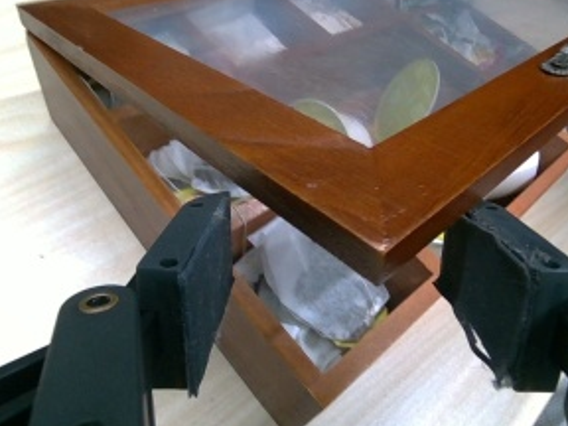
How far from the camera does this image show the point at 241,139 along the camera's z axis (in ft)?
0.30

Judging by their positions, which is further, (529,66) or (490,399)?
(490,399)

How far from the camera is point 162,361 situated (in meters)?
0.08

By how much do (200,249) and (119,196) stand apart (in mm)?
121

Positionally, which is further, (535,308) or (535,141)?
(535,141)

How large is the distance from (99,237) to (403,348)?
5.59 inches

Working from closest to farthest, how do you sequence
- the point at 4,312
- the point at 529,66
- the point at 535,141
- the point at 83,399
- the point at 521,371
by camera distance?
the point at 83,399
the point at 521,371
the point at 535,141
the point at 529,66
the point at 4,312

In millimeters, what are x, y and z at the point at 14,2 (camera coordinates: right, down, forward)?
(-172, -134, 277)

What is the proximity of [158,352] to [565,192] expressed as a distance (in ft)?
0.94

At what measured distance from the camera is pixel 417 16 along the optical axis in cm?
21.0

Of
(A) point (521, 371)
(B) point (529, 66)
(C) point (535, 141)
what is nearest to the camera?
(A) point (521, 371)

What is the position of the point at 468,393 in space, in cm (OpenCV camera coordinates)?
(7.9, 7.8, 18.1)

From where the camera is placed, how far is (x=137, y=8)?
0.20m

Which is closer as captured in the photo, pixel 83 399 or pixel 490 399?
pixel 83 399

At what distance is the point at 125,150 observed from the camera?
158mm

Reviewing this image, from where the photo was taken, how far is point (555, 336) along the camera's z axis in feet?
0.23

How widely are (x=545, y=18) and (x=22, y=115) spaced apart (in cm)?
26.9

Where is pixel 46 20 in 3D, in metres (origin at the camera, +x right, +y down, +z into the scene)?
(-0.096, -0.078, 0.175)

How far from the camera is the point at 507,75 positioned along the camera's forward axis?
138 mm

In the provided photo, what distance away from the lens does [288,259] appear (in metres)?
0.16

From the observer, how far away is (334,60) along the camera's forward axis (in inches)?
6.60

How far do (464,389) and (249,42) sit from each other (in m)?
0.18

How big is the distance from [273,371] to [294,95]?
8.8 cm
